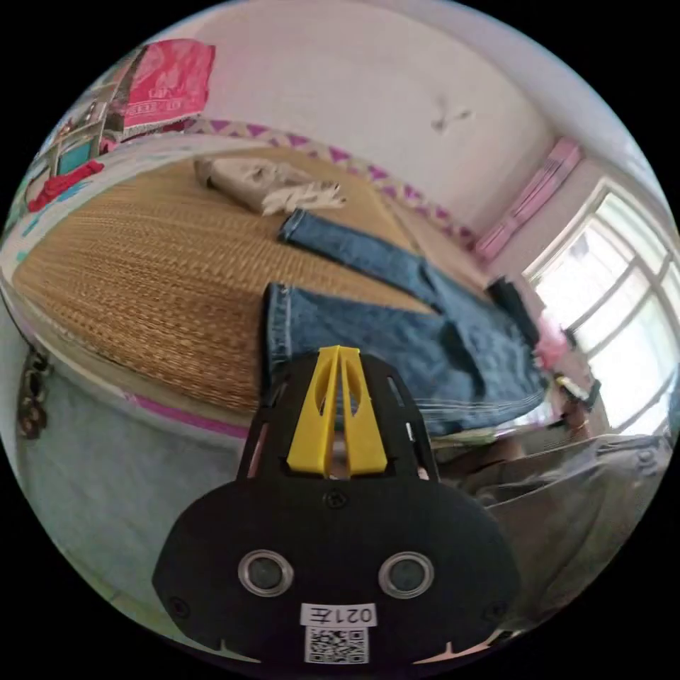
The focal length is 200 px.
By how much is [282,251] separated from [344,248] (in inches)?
6.15

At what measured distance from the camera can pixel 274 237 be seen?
1.235 feet

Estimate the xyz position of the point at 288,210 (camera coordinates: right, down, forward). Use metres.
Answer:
(-0.146, -0.379, 0.472)

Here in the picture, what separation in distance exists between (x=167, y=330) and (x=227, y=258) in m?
0.169

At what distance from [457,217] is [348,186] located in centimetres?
192.1

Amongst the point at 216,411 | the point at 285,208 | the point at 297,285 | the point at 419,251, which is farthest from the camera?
the point at 419,251

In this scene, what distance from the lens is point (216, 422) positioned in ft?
0.611

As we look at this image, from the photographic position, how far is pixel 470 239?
2.279 metres

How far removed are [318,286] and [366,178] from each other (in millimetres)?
2315

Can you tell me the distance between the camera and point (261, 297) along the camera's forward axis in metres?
0.273

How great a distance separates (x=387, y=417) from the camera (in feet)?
0.257

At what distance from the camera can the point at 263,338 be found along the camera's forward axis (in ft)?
0.772

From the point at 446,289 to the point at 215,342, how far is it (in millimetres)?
730

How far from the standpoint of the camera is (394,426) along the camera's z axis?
0.075 meters

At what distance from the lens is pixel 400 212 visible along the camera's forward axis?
4.219ft

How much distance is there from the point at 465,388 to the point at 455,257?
1.355 m

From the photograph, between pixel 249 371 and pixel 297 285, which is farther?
pixel 297 285

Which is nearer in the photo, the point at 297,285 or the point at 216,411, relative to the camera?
the point at 216,411

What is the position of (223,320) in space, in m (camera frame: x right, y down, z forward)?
(-0.147, -0.032, 0.224)

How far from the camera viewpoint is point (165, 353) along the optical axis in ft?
0.532

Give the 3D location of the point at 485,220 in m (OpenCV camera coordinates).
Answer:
(2.013, -1.743, 2.020)

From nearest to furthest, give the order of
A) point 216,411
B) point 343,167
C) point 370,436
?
1. point 370,436
2. point 216,411
3. point 343,167

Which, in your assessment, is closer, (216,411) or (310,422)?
(310,422)
